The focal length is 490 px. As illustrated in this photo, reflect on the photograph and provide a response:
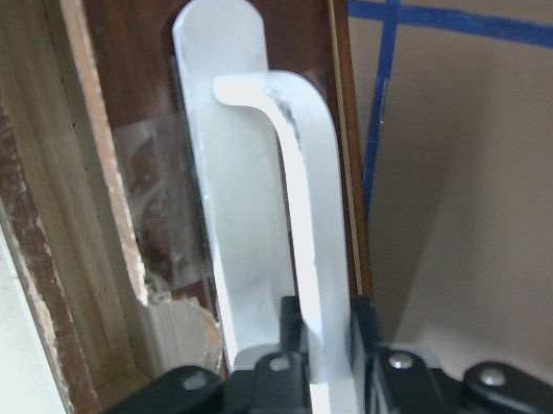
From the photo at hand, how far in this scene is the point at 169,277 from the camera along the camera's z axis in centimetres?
13.4

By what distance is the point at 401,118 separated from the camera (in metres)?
0.283

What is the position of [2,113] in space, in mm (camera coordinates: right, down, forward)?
(-100, -34, 180)

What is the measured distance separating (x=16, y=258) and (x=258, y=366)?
13.0cm

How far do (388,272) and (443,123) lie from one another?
11.5cm

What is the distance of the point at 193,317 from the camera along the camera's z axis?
18.0 cm

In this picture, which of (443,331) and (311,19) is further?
(443,331)

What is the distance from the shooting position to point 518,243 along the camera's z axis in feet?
0.837

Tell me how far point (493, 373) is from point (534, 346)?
196mm

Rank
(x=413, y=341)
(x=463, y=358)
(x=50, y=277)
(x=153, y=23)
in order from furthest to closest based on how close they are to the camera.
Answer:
(x=413, y=341) > (x=463, y=358) > (x=50, y=277) > (x=153, y=23)

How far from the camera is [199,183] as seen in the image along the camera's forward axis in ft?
0.436

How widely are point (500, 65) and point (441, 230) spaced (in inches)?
3.98

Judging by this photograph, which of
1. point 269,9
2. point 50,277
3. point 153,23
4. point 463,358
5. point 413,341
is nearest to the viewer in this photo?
point 153,23

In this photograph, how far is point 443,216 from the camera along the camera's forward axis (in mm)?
284

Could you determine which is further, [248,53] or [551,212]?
[551,212]

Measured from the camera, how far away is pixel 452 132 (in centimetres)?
26.3

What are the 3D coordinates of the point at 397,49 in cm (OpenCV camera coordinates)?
(6.7, -8.8, 27.0)

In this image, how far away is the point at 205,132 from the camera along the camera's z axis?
0.129 meters

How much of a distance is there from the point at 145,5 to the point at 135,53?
0.038 ft

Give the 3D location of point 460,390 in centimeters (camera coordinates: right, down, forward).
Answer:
(4.0, 4.0, 10.5)

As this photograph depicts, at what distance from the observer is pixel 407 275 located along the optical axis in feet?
1.050

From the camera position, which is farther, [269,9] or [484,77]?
[484,77]

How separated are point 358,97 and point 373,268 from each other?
4.71 inches
